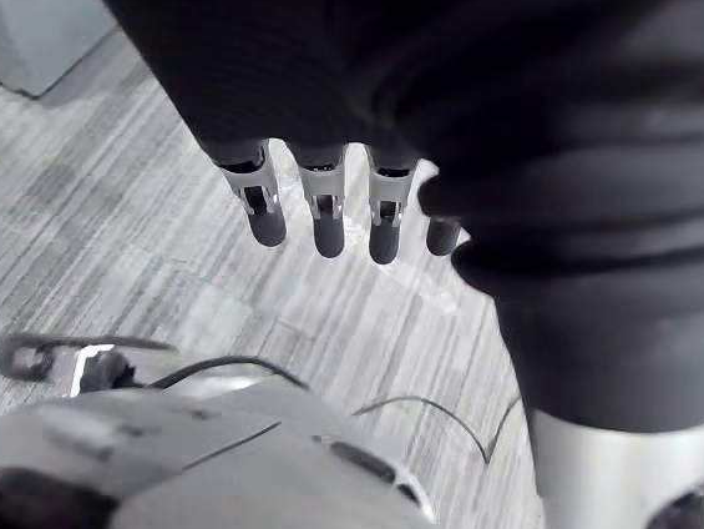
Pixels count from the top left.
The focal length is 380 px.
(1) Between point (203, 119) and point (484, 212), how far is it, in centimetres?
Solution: Approx. 7.3 cm
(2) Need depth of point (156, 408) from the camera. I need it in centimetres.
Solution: Approx. 15.5 cm
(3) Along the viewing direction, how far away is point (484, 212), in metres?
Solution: Approx. 0.061 m
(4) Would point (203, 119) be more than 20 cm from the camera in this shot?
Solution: No
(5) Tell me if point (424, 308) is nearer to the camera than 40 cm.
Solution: No
